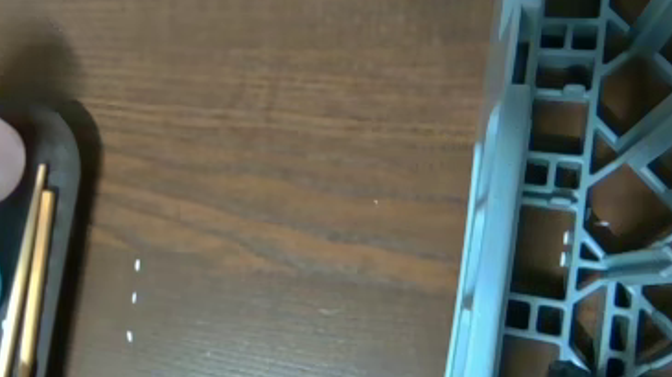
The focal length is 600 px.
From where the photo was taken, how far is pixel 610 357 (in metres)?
0.282

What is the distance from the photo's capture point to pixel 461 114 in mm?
326

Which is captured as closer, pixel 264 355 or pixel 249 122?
pixel 264 355

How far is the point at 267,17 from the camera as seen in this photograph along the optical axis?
1.168ft

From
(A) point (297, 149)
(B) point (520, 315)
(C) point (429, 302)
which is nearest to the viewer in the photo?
(B) point (520, 315)

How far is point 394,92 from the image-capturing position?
0.335 m

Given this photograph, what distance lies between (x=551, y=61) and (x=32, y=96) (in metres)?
0.314

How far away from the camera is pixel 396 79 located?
33.6 cm

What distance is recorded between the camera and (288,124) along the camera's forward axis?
342mm

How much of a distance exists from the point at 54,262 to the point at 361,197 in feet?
0.625

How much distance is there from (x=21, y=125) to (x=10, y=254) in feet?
0.279

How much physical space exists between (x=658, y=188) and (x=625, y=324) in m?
0.061

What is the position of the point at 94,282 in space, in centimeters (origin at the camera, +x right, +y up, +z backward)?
(-14.7, -5.7, -34.6)

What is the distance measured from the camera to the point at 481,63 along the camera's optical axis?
330 millimetres

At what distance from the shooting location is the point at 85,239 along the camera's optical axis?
352mm

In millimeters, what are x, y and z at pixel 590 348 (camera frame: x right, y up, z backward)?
(111, -72, -287)

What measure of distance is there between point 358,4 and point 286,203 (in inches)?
4.73

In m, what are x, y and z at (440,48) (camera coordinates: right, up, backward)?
(0.054, 0.075, -0.334)

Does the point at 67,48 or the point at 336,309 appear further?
the point at 67,48

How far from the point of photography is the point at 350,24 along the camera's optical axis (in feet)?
1.135

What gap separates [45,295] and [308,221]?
16.9 cm

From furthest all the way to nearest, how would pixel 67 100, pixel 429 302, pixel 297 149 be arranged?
pixel 67 100 → pixel 297 149 → pixel 429 302

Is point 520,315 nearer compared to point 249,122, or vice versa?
point 520,315
